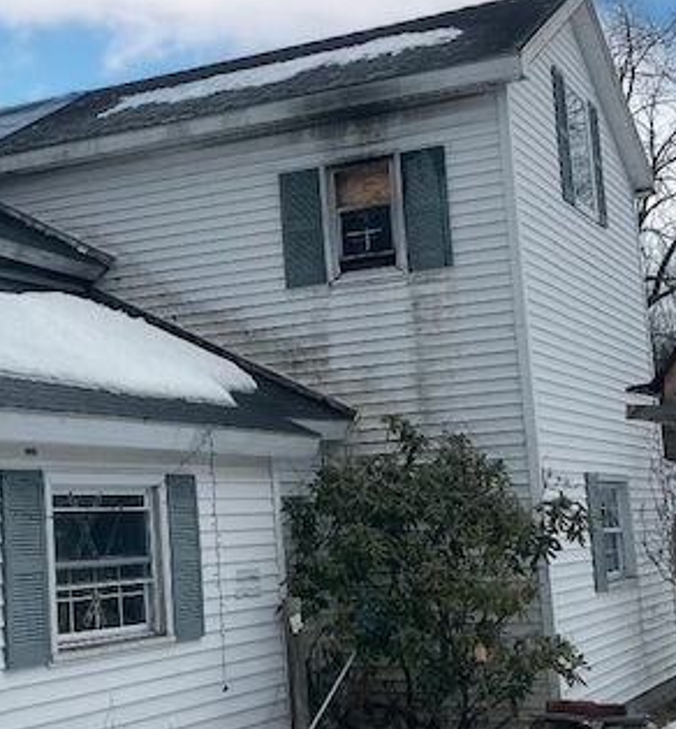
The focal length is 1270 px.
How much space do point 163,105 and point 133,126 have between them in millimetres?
987

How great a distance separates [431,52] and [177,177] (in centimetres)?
276

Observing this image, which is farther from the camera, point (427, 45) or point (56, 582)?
point (427, 45)

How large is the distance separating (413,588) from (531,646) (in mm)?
1266

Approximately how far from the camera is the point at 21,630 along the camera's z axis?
25.0ft

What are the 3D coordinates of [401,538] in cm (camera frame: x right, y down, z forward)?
(50, 139, 1026)

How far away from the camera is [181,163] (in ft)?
41.6

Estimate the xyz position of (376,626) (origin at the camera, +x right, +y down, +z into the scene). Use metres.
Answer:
(0.29, 2.06, 10.07)

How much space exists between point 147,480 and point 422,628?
99.9 inches

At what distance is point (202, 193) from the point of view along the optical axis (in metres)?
12.6

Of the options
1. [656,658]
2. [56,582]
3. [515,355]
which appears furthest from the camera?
[656,658]

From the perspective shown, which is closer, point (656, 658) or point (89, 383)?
point (89, 383)

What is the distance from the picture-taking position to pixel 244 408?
34.3 feet

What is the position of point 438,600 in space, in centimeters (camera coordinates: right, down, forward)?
(76, 183, 996)

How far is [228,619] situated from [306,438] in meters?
1.78

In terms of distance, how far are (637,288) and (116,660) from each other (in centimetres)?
936

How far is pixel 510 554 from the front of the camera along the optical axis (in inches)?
412

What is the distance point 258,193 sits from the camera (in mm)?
12372

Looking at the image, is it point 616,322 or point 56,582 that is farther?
point 616,322

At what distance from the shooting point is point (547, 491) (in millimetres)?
11432

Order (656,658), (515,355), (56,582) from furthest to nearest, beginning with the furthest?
(656,658) → (515,355) → (56,582)

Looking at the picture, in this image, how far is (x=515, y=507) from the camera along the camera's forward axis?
1056 cm

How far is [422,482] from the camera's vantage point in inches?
408
